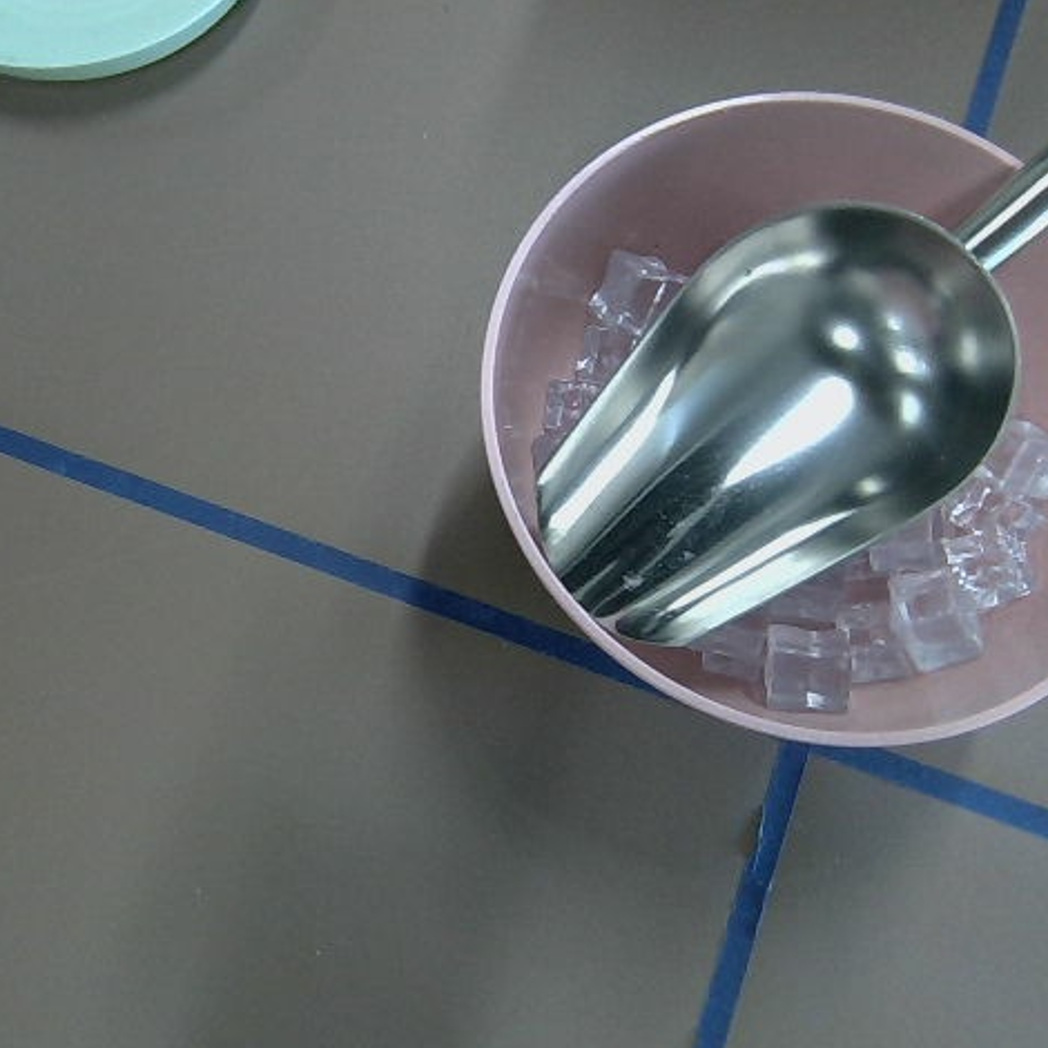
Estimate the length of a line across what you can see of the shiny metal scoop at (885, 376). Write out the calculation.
Real span ≈ 9.3 cm
Endpoints: (797, 215), (949, 491)
Span in pixels = √((949 − 797)² + (491 − 215)²) = 315 px
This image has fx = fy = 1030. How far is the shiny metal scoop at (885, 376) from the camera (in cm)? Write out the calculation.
Distance from the camera = focal length × real span / span in pixels = 1030 × 9.3 / 315 = 30.4 cm
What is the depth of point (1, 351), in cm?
40.7
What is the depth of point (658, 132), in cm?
32.2
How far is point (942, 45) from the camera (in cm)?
43.8
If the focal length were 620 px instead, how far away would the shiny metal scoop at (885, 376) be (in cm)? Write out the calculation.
Distance from the camera = focal length × real span / span in pixels = 620 × 9.3 / 315 = 18.3 cm
